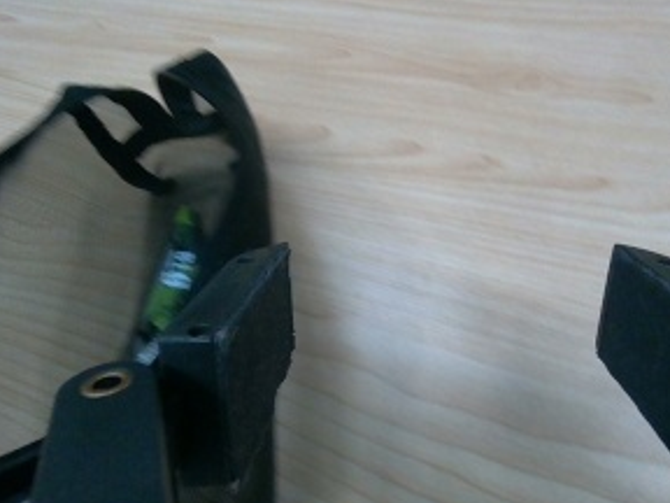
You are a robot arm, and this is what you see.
### Checking: how far is pixel column 333, row 26 from my camera right now? Tell me briefly.
Depth: 31.4 cm.

### Estimate the camera's range to pixel column 254, row 373. Answer in a sentence.
It's 8.3 cm away.

### Which is closer: pixel column 489, row 15, pixel column 82, row 59? Answer in a sentence.
It's pixel column 489, row 15.

### What distance separates pixel column 47, row 8 from the camera? Answer in a sentence.
The camera is 41.0 cm from pixel column 47, row 8.

### What's the camera's distance to pixel column 447, row 411? Answer in a sentence.
Its depth is about 16.6 cm.

### distance pixel column 382, row 350 and pixel column 447, row 411
Answer in a sentence.
It's about 3.2 cm.

### How far is pixel column 382, row 350 from where the picture was taken? Tell me briefly.
Roughly 18.5 cm from the viewpoint.

